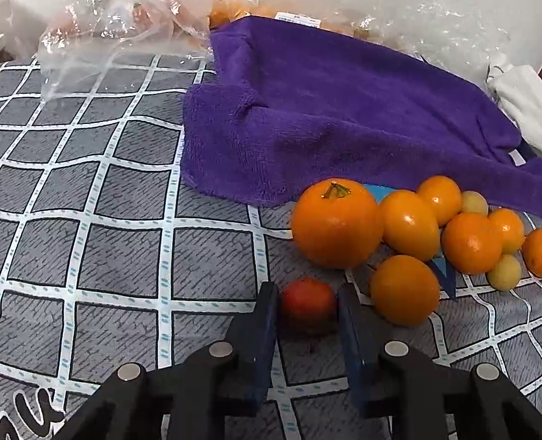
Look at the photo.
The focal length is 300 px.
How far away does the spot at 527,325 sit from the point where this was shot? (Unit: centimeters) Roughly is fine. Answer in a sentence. The distance from the camera to the spot at 527,325 is 13 centimeters.
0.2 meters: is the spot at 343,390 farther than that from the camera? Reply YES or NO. NO
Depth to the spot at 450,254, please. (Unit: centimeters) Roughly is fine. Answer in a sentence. The spot at 450,254 has a depth from the camera of 15 centimeters.
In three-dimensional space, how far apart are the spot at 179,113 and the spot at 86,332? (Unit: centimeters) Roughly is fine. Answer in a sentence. The straight-line distance between the spot at 179,113 and the spot at 86,332 is 15 centimeters.
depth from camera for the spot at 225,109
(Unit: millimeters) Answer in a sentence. The spot at 225,109 lies at roughly 141 millimeters from the camera.
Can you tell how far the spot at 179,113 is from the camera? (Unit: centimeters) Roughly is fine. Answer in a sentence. The spot at 179,113 lies at roughly 19 centimeters from the camera.
